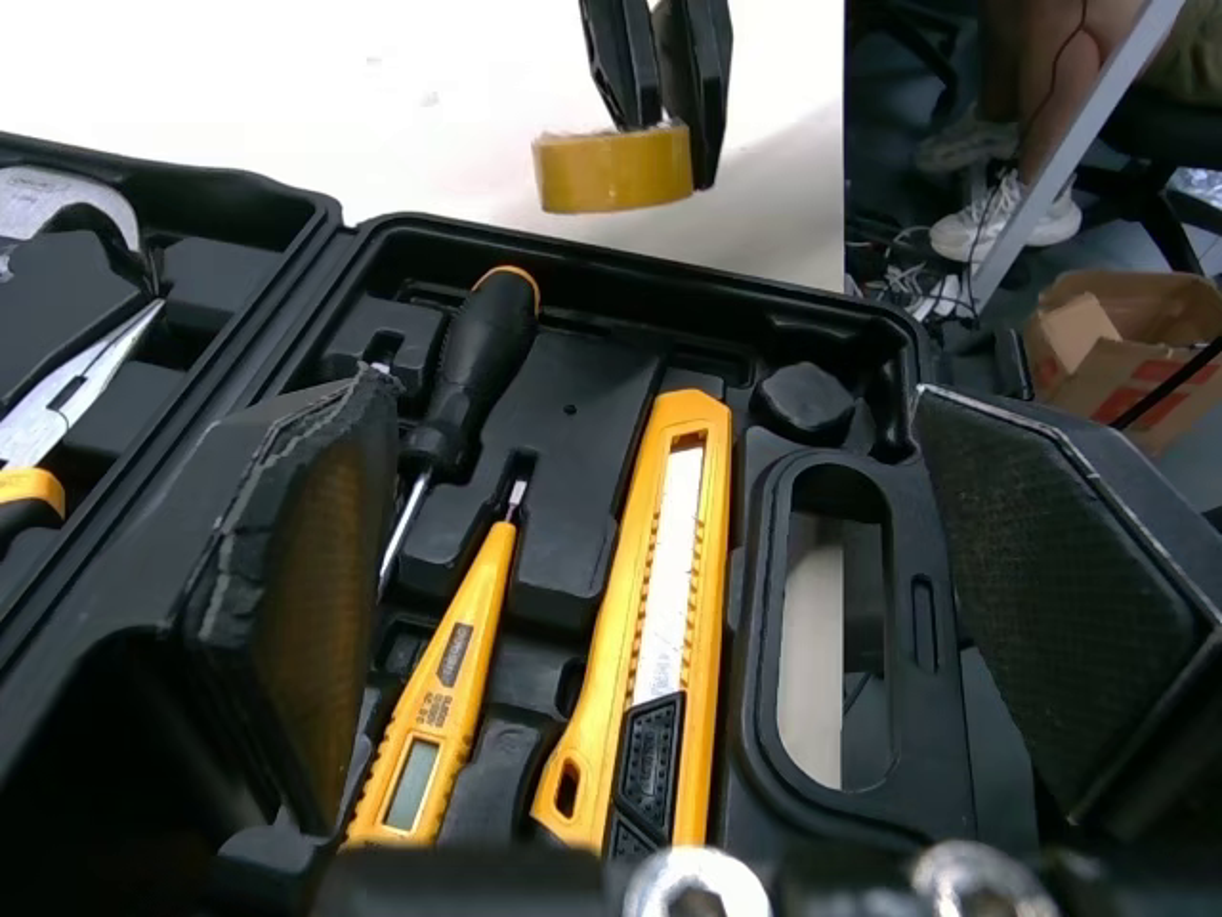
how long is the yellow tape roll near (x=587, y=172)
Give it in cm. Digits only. 4.3
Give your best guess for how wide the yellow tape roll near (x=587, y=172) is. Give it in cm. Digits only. 2.0
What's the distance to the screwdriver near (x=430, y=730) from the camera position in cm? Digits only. 15.8
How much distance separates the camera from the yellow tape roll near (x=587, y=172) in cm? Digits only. 20.5
